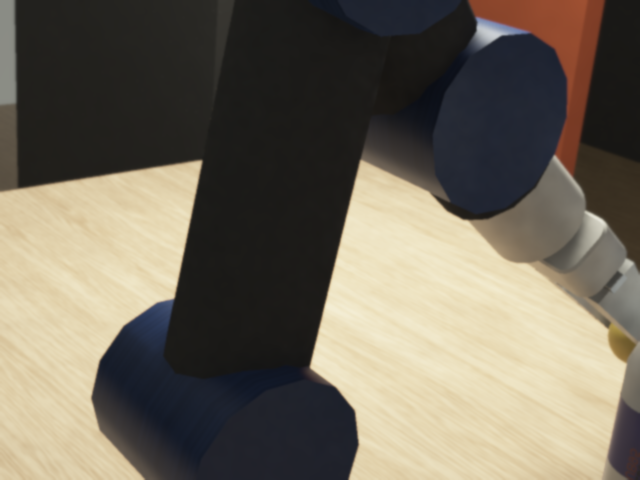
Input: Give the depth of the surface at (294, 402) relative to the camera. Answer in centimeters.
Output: 55.1 centimetres
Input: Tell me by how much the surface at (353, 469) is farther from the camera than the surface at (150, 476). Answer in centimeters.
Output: 25.0 centimetres
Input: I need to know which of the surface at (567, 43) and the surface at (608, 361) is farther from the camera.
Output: the surface at (567, 43)
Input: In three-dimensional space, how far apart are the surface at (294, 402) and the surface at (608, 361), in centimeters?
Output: 55.7 centimetres
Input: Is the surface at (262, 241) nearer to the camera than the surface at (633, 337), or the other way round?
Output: the surface at (262, 241)
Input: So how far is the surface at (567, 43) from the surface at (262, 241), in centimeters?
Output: 181.6 centimetres
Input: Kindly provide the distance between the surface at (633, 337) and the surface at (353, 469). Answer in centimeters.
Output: 22.9 centimetres
